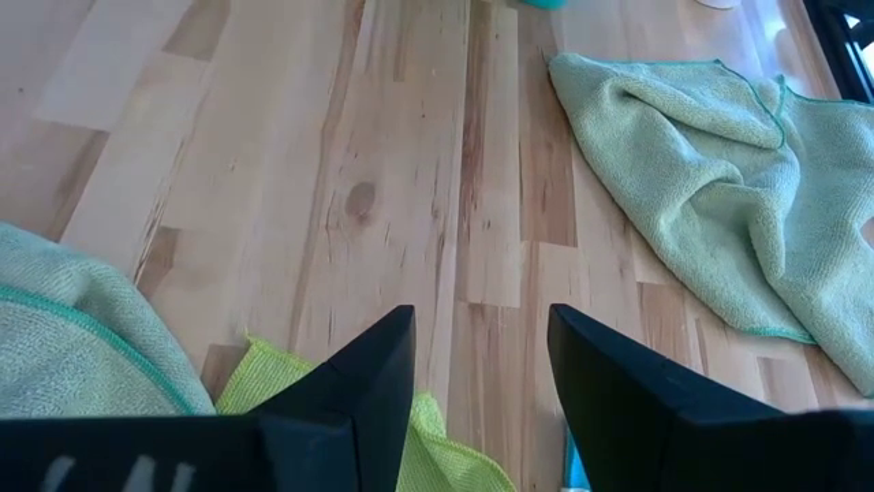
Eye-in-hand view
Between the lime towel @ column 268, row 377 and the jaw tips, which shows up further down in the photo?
The lime towel @ column 268, row 377
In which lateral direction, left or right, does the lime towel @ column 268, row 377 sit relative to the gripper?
Left
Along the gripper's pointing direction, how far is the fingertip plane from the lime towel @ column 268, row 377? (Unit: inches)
~3.7in
